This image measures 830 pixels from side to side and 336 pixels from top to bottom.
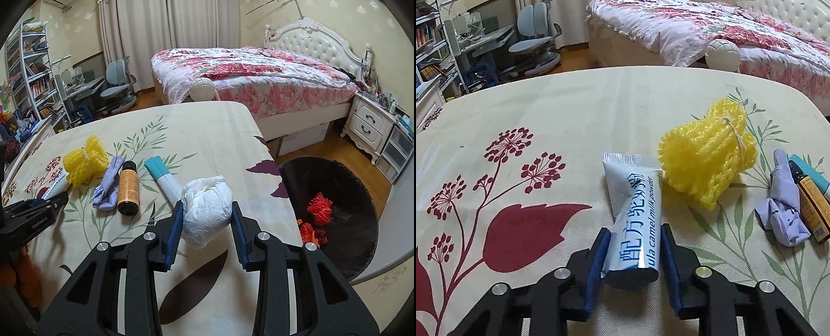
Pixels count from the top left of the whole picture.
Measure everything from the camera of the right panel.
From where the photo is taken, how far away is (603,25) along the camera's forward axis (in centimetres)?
112.9

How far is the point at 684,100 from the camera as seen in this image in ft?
0.734

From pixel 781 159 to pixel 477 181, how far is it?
25.6cm

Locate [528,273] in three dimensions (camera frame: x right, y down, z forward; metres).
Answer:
(-0.059, 0.064, 0.110)

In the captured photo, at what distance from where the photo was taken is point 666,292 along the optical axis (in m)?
0.099

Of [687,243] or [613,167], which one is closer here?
[687,243]

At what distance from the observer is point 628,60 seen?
92.5 centimetres

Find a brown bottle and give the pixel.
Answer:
(816,206)

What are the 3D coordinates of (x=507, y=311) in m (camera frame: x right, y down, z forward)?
(-0.041, 0.048, 0.053)

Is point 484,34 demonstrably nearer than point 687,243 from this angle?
No

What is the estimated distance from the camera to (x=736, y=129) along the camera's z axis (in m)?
0.119

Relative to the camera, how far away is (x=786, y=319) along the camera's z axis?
1.61 inches

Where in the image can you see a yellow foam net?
[711,152]

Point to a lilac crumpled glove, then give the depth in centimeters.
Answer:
[783, 207], 10.8 centimeters

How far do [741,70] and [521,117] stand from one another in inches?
22.62

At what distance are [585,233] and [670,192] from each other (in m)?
0.063

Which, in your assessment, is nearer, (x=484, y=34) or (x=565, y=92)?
(x=565, y=92)

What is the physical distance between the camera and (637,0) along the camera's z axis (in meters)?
1.388

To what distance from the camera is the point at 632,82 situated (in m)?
0.261

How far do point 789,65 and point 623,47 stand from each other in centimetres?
75.5
